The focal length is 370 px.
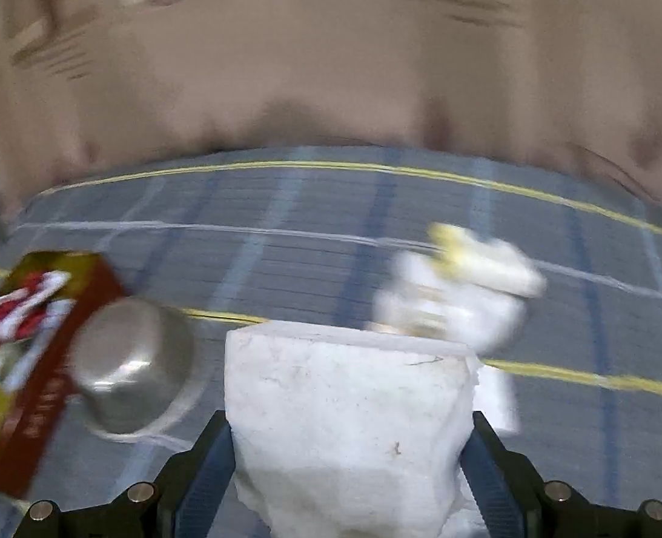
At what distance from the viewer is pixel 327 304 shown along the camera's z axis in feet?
0.955

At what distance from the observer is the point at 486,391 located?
0.205 meters

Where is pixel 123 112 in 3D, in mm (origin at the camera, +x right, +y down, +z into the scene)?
(-311, -246, 466)

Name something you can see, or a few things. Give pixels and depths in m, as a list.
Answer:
- steel bowl (132, 369): 0.221 m
- white foam block (350, 429): 0.090 m

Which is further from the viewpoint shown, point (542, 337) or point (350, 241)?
point (350, 241)

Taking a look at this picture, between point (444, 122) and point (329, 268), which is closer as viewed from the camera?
point (329, 268)

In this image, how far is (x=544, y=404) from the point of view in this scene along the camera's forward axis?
0.207m

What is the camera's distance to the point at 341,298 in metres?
0.295

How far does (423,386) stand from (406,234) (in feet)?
0.873

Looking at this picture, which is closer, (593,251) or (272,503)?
(272,503)

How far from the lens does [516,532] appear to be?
0.180ft

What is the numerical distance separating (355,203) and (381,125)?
11.3 centimetres

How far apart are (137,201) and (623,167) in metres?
0.628

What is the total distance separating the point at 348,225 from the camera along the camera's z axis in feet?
1.177

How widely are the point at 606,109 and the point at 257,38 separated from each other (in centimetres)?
39.8

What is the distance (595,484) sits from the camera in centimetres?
16.0

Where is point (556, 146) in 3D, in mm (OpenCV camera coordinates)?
(259, -153, 364)

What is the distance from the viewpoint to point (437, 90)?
0.364 meters
